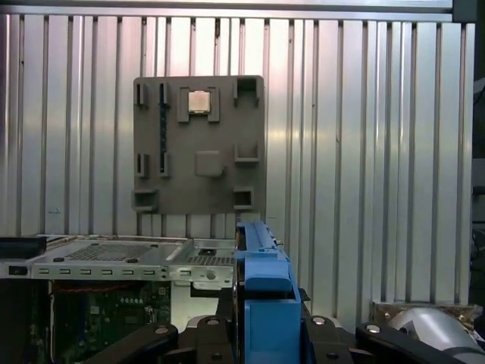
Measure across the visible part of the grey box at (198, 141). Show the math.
Real span ≈ 21.6 cm
Opposite edges: (198, 76), (198, 213)
Span in the image = 213 - 76 = 137 px
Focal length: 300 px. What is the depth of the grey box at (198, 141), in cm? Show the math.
Distance from the camera = focal length × real span / span in the image = 300 × 21.6 / 137 = 47.3 cm
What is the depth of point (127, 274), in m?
0.312
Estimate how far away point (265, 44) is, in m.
0.486
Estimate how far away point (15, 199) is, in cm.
48.4
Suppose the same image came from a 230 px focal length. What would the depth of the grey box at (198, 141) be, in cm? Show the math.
Distance from the camera = focal length × real span / span in the image = 230 × 21.6 / 137 = 36.3 cm
